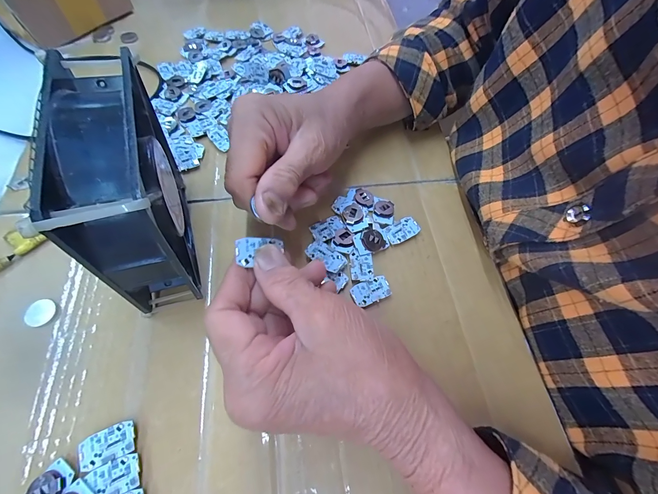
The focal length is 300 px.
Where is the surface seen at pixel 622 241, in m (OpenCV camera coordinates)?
(0.161, -0.003, 0.165)

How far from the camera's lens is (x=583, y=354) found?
0.181 m

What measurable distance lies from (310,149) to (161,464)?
0.210 metres

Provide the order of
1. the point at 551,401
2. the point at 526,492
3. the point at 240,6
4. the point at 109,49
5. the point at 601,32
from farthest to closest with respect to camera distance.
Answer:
1. the point at 240,6
2. the point at 109,49
3. the point at 551,401
4. the point at 601,32
5. the point at 526,492

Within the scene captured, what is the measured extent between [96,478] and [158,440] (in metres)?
0.033

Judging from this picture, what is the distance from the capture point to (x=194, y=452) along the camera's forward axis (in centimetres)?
18.3

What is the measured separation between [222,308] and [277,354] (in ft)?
0.130

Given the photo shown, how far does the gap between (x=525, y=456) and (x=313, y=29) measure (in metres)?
0.565

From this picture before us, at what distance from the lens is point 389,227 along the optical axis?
0.256 m

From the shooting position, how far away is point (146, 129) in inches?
7.18

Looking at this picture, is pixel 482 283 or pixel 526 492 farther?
pixel 482 283

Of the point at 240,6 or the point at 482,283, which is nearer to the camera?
the point at 482,283

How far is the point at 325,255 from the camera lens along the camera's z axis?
233 mm

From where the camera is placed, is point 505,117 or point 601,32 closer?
point 601,32

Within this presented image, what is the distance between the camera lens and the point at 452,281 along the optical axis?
0.795ft

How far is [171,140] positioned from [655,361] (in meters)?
0.379

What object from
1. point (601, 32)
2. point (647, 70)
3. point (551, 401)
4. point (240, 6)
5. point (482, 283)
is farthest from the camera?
point (240, 6)

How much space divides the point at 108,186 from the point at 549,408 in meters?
0.292

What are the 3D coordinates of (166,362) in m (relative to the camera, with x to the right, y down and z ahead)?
(-0.111, 0.079, 0.205)

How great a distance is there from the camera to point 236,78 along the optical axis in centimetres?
33.6

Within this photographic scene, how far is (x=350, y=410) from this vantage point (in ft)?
0.414

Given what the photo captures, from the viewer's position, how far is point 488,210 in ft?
0.751

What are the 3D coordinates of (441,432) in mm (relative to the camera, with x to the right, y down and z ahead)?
(48, 79, 128)
